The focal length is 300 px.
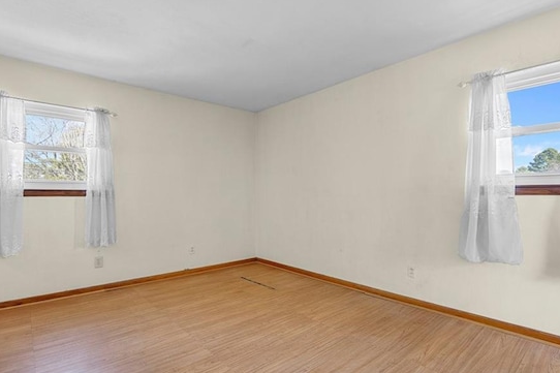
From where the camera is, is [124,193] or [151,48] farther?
[124,193]

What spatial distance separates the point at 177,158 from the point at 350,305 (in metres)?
3.02

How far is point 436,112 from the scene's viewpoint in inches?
112

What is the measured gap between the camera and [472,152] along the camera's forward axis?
248 centimetres

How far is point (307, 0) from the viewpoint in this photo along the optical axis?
217 centimetres

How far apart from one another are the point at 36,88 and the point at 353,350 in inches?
158

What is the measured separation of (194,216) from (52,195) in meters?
1.68

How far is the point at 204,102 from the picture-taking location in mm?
4611

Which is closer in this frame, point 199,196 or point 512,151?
point 512,151

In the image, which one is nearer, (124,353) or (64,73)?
(124,353)

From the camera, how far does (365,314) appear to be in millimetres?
2766

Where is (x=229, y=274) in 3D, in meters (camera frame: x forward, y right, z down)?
(4.29, -0.71, 1.27)

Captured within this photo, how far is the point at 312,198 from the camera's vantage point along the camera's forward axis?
4157 mm

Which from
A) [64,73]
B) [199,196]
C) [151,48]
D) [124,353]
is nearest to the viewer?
[124,353]

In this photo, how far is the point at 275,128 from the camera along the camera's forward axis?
4806mm

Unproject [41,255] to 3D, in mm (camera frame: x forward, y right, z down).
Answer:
(3284, -2537, 742)

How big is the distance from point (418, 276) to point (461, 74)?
1.98m

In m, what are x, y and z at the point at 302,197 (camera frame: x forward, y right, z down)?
(4.32, 0.33, 0.17)

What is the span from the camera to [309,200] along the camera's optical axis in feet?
13.8

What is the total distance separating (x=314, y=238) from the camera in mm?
4102

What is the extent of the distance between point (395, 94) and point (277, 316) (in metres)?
2.61

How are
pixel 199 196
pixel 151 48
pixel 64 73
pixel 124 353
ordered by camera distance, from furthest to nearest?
pixel 199 196, pixel 64 73, pixel 151 48, pixel 124 353

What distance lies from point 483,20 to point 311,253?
315 centimetres
